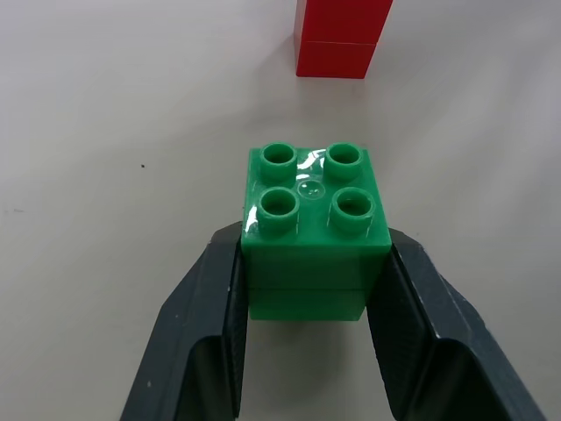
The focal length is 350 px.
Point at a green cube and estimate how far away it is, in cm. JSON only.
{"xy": [316, 234], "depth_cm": 7.7}
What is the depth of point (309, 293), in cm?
8.9
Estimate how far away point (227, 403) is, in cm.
6.9
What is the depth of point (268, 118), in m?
0.16
